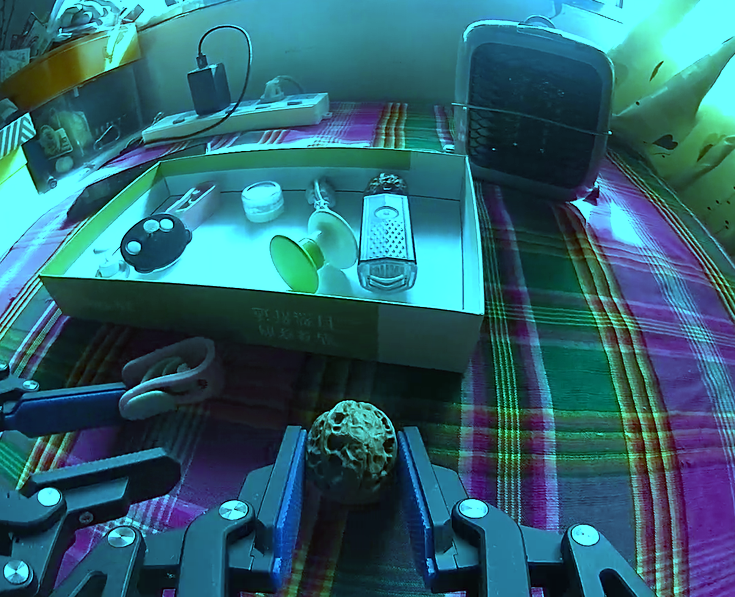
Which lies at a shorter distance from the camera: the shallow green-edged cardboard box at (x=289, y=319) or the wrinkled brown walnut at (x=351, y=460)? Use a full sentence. Of the shallow green-edged cardboard box at (x=289, y=319) and the wrinkled brown walnut at (x=351, y=460), the one in front from the camera's view is the wrinkled brown walnut.
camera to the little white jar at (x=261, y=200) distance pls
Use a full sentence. The z-distance from the camera to the little white jar at (x=261, y=200) is 23.0 centimetres.
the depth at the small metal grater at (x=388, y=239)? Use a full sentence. In camera coordinates, the small metal grater at (x=388, y=239) has a depth of 17.9 centimetres.
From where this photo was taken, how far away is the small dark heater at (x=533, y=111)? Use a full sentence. The depth of the small dark heater at (x=533, y=111) is 22.1 centimetres.
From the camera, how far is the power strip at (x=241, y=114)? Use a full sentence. The camera's distance to the power strip at (x=241, y=114) comes out to 40.6 centimetres.
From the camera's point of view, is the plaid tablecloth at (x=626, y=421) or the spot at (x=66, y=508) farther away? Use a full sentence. Comparing how far the spot at (x=66, y=508) and the plaid tablecloth at (x=626, y=421) are from the camera, the farther is the plaid tablecloth at (x=626, y=421).
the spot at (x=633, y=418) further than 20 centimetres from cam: no
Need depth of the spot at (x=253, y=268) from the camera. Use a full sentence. The spot at (x=253, y=268) is at a depth of 20.5 centimetres.
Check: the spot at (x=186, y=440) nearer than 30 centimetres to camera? yes
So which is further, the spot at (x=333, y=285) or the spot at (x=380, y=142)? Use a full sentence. Comparing how far the spot at (x=333, y=285) and the spot at (x=380, y=142) are from the camera, the farther is the spot at (x=380, y=142).
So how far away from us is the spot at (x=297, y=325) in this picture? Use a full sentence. The spot at (x=297, y=325) sits 14.8 centimetres from the camera.
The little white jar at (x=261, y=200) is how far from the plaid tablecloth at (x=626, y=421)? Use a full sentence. A string stretched from the plaid tablecloth at (x=626, y=421) to the little white jar at (x=261, y=200) would measure 23.6 centimetres.
